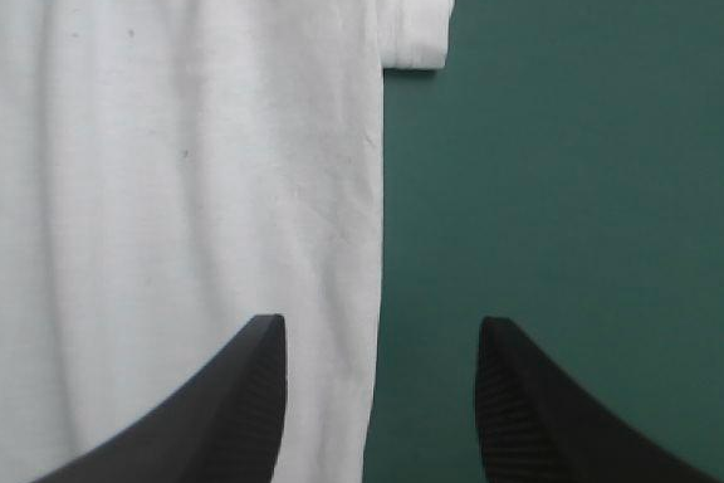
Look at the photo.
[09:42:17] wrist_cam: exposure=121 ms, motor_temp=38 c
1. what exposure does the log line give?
the log gives an exposure of 121 ms.
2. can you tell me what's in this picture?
a piece of white fabric with a few small dark specks lies on a dark green surface, with two dark gripper fingers reaching in from the bottom.
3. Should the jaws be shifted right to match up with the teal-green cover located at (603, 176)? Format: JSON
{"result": true}
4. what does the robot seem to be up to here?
handling a piece of cloth, maybe folding it
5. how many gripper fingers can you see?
two
